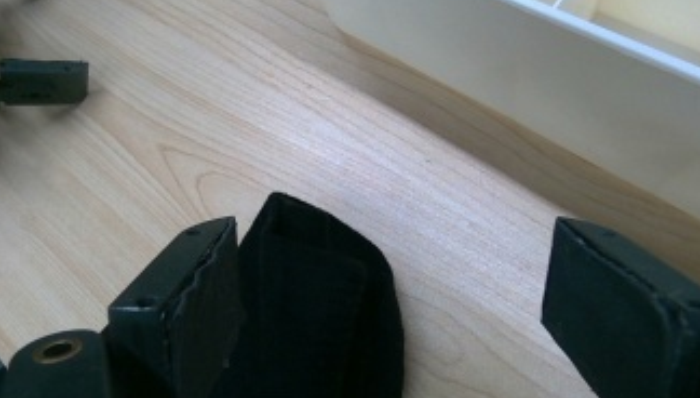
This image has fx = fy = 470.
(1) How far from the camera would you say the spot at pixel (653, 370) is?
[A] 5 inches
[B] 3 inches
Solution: [B] 3 inches
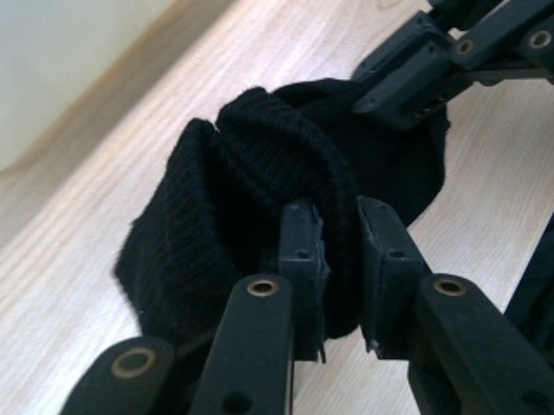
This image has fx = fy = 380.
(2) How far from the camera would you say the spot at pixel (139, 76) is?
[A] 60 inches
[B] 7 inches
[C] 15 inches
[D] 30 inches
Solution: [B] 7 inches
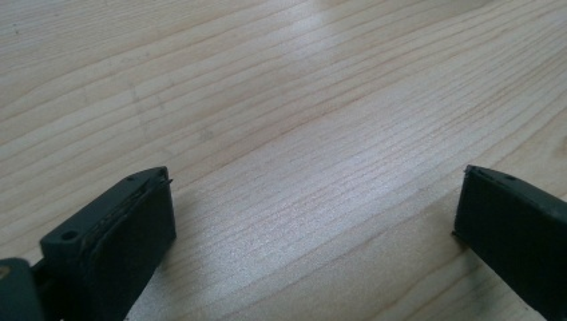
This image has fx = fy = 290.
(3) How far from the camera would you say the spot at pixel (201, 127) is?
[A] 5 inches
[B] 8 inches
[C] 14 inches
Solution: [A] 5 inches
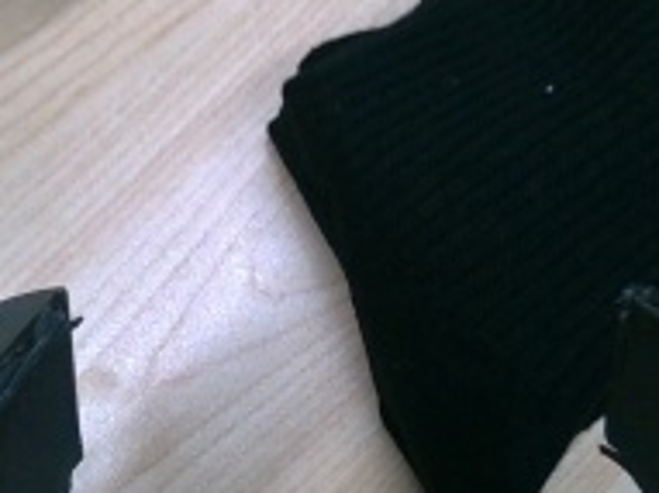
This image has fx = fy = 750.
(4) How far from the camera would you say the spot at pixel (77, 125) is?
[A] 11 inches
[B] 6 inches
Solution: [B] 6 inches
